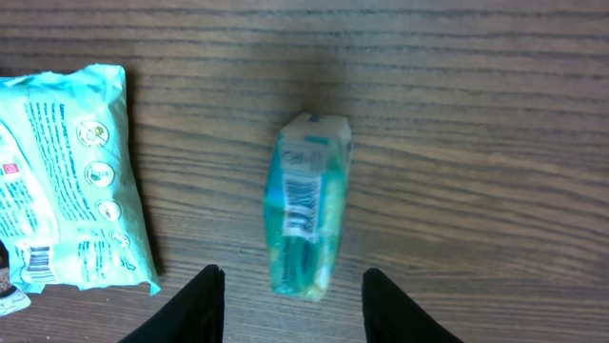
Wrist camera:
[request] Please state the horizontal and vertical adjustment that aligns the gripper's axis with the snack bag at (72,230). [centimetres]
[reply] left by 12.3 centimetres and down by 2.6 centimetres
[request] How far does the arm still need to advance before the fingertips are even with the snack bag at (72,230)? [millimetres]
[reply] 62 millimetres
